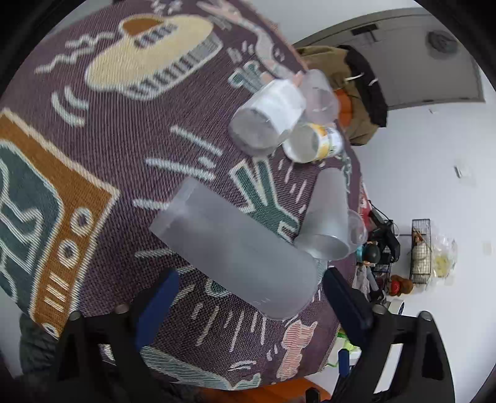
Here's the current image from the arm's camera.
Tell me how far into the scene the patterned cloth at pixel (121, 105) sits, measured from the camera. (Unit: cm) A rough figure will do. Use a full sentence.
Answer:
The z-distance from the camera to the patterned cloth at pixel (121, 105) is 13 centimetres.
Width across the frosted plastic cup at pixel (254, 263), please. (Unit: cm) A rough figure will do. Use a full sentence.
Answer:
For the frosted plastic cup at pixel (254, 263), the width is 6 centimetres.
